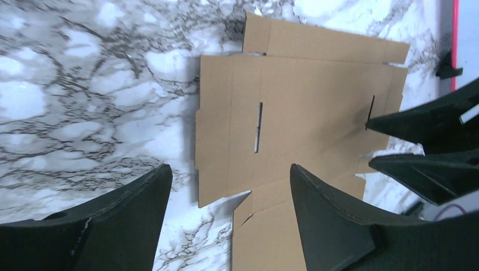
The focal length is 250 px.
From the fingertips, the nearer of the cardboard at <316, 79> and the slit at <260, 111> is the slit.
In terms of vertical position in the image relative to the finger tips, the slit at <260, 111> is further up.
